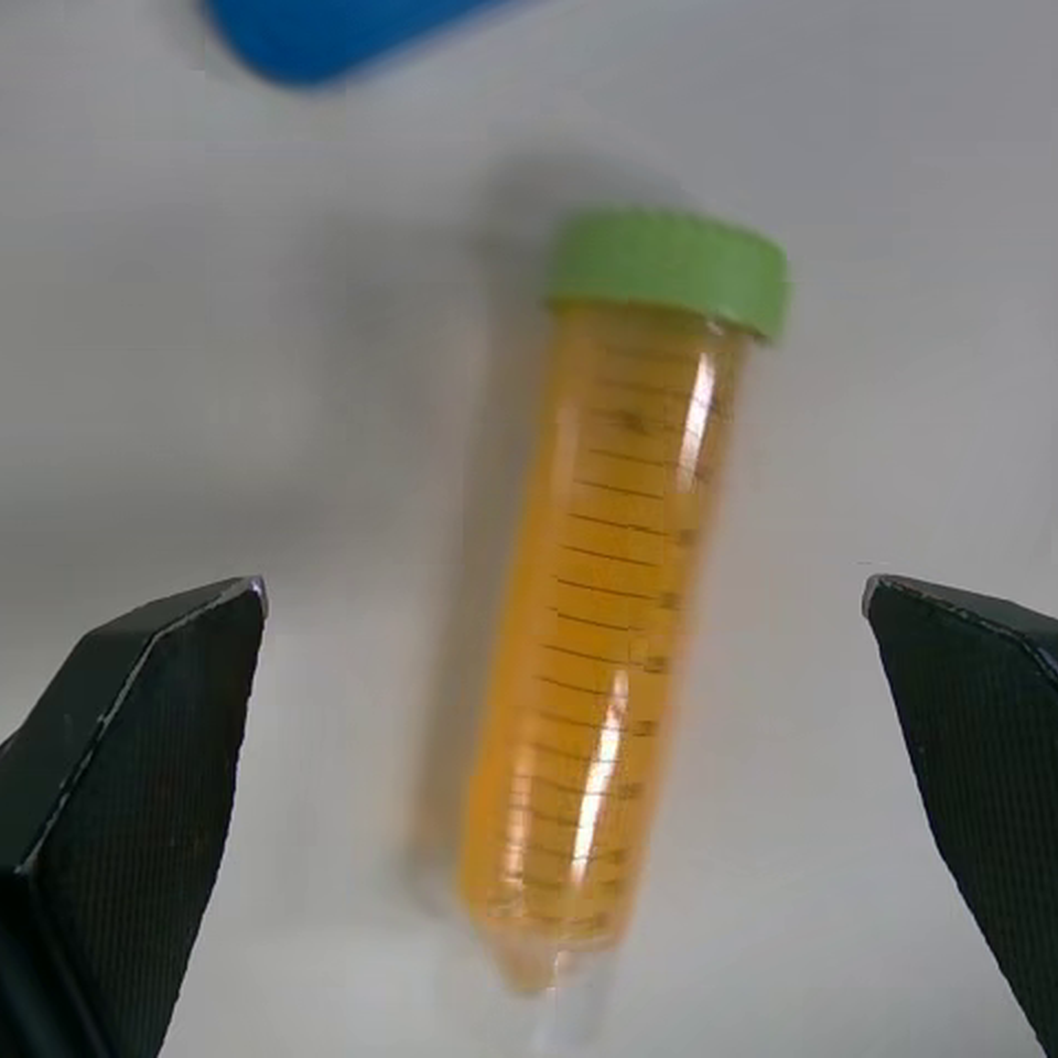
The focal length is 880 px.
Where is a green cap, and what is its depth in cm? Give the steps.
Position in the image: (666, 258)
Opposite edges: (559, 246), (787, 286)
Span in the image = √((787 − 559)² + (286 − 246)²) = 231 px
True span ≈ 3.3 cm
Depth = focal length × true span / span in the image = 880 × 3.3 / 231 = 12.6 cm
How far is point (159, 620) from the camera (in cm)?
7.8
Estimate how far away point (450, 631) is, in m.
0.14
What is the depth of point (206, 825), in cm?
8.1
